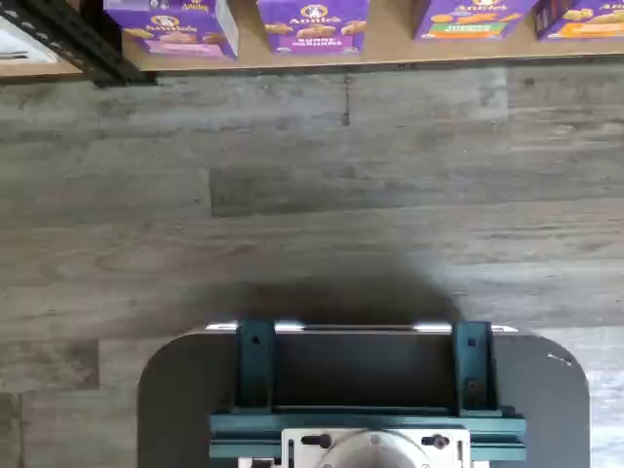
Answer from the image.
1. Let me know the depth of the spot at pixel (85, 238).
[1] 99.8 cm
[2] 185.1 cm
1
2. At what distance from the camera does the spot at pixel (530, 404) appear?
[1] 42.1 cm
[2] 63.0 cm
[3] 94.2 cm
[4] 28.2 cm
2
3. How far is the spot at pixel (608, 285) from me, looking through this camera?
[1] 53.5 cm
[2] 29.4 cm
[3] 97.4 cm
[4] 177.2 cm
3
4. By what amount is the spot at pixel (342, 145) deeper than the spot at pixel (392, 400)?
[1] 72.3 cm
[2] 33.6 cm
2
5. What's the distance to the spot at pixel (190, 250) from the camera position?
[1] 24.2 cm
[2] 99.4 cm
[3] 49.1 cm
2
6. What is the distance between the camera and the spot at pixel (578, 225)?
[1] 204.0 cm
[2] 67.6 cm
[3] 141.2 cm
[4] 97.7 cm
4
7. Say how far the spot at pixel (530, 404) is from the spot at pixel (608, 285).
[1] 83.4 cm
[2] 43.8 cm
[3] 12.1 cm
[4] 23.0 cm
2
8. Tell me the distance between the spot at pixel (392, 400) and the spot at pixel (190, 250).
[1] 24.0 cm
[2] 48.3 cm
2
